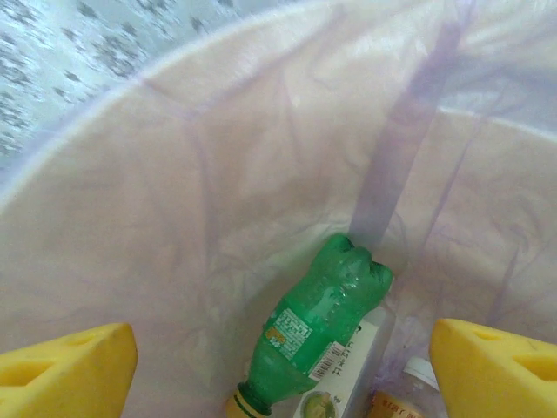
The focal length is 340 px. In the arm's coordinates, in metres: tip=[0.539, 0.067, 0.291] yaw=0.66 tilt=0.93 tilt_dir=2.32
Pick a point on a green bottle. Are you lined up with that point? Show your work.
Green bottle: at (308, 330)
Spot straight below the gripper: (309, 367)
Offset right in the picture ≈ 0.002 m
Offset up in the picture ≈ 0.024 m
Picture right, in the arm's axes = (cos(yaw), sin(yaw)) = (cos(0.66), sin(0.66)) = (0.790, 0.613)
Picture up, in the arm's axes = (-sin(yaw), cos(yaw)) = (-0.613, 0.790)
Move = offset right · picture right + offset up · picture up = 0.002 · (0.790, 0.613) + 0.024 · (-0.613, 0.790) = (-0.013, 0.020) m
Target = tip + move = (0.539, 0.067) + (-0.013, 0.020) = (0.526, 0.087) m
Distance to move = √((-0.013)² + 0.020²) = 0.024 m
Lined up (within 0.02 m)? 0.024 ≥ 0.02, so no
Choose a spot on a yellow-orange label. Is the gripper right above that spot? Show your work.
Yellow-orange label: at (381, 404)
Spot straight below the gripper: (309, 367)
Offset right in the picture ≈ 0.057 m
Offset up in the picture ≈ -0.026 m
Picture right, in the arm's axes = (cos(yaw), sin(yaw)) = (cos(0.66), sin(0.66)) = (0.790, 0.613)
Picture up, in the arm's axes = (-sin(yaw), cos(yaw)) = (-0.613, 0.790)
Move = offset right · picture right + offset up · picture up = 0.057 · (0.790, 0.613) + (-0.026) · (-0.613, 0.790) = (0.061, 0.014) m
Target = tip + move = (0.539, 0.067) + (0.061, 0.014) = (0.600, 0.081) m
Distance to move = √(0.061² + 0.014²) = 0.063 m
Lined up (within 0.02 m)? 0.063 ≥ 0.02, so no
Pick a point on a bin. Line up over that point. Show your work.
Bin: at (389, 122)
Spot straight below the gripper: (309, 367)
Offset right in the picture ≈ 0.047 m
Offset up in the picture ≈ 0.094 m
Picture right, in the arm's axes = (cos(yaw), sin(yaw)) = (cos(0.66), sin(0.66)) = (0.790, 0.613)
Picture up, in the arm's axes = (-sin(yaw), cos(yaw)) = (-0.613, 0.790)
Move = offset right · picture right + offset up · picture up = 0.047 · (0.790, 0.613) + 0.094 · (-0.613, 0.790) = (-0.020, 0.103) m
Target = tip + move = (0.539, 0.067) + (-0.020, 0.103) = (0.519, 0.170) m
Distance to move = √((-0.020)² + 0.103²) = 0.105 m
Lined up before moving (within 0.02 m)? 0.105 ≥ 0.02, so no
